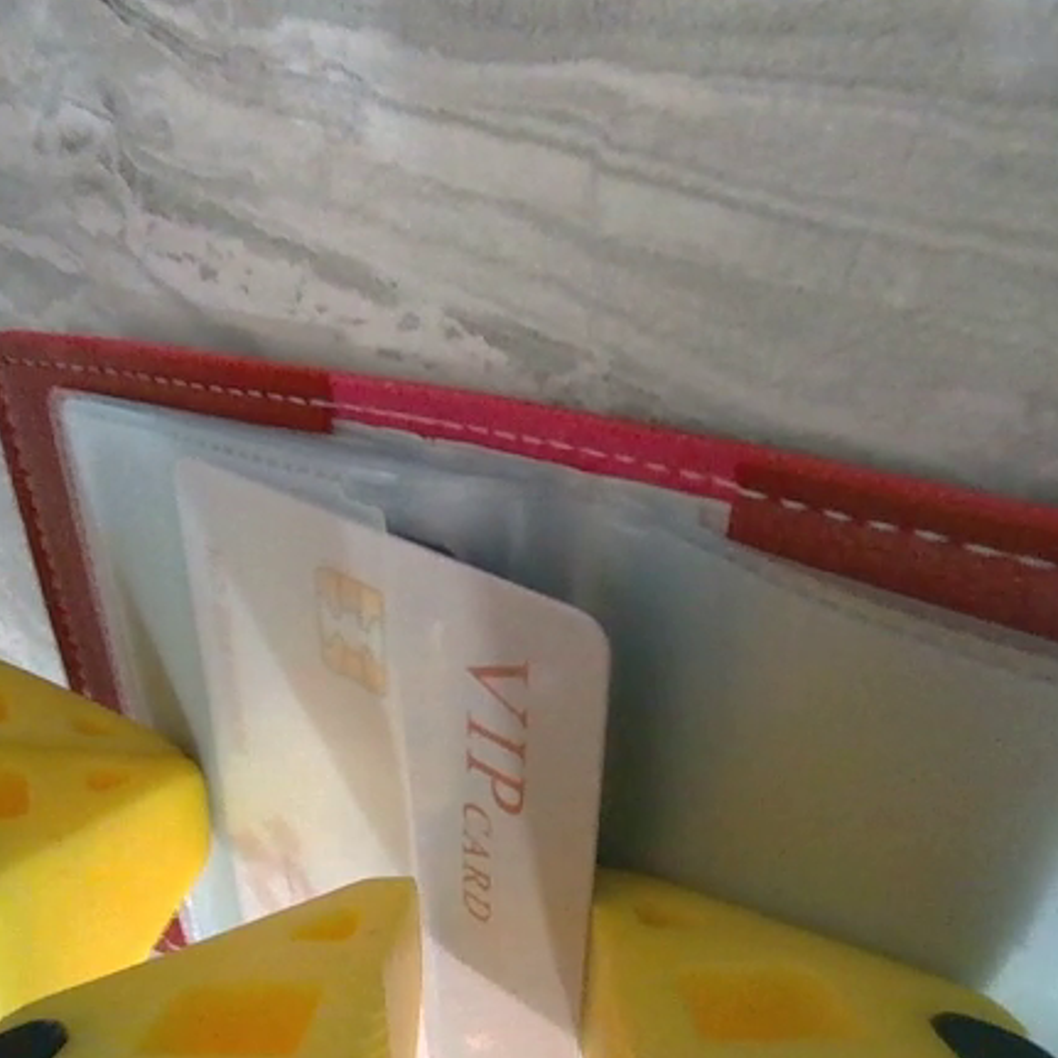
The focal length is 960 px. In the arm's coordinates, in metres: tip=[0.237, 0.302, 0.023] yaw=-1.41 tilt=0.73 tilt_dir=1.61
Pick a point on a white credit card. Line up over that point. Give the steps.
White credit card: pixel (489, 749)
Going straight down, the gripper lands at: (497, 916)
Offset right in the image ≈ 0.001 m
Offset up in the image ≈ 0.020 m
Image right, in the arm's axes = (cos(yaw), sin(yaw)) = (cos(-1.41), sin(-1.41)) = (0.160, -0.987)
Image up, in the arm's axes = (-sin(yaw), cos(yaw)) = (0.987, 0.160)
Move = offset right × image right + offset up × image up = 0.001 × (0.160, -0.987) + 0.020 × (0.987, 0.160) = (0.020, 0.002) m
Target = tip + move = (0.237, 0.302) + (0.020, 0.002) = (0.257, 0.304) m
Length of the move = √(0.020² + 0.002²) = 0.02010 m
Already lined up (within 0.02 m)? 0.02010 ≥ 0.02, so no
